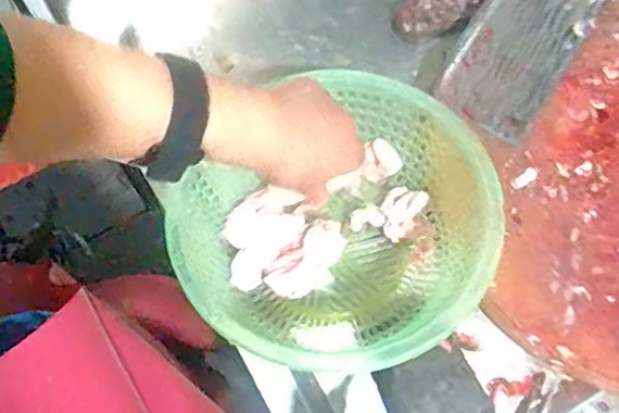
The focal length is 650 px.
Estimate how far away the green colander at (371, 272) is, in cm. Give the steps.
Edge pixels: (155, 193), (503, 193)
Actual size ≈ 27.8 cm
Size in pixels = 503 − 155 = 348 px
Depth = focal length × actual size ÷ size in pixels = 650 × 27.8 ÷ 348 = 51.9 cm
